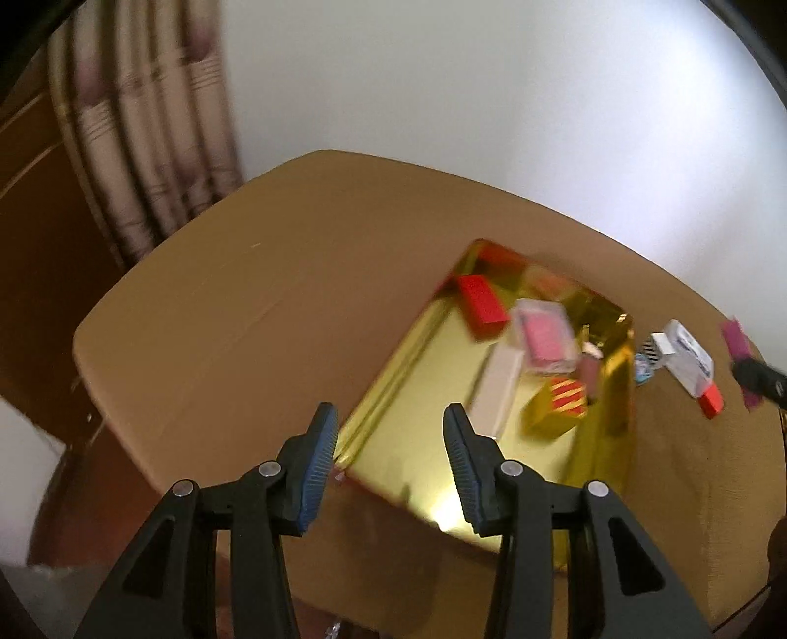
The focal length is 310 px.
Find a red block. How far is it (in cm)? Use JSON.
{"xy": [485, 305], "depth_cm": 25.6}
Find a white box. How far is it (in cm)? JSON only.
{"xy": [495, 393], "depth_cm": 20.0}
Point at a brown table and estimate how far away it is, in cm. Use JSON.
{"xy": [246, 315], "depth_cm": 26.4}
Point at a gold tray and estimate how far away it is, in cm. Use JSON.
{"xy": [394, 389], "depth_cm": 22.2}
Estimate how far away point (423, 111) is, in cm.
42.6
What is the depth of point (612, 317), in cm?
23.5
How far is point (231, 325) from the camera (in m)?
0.256
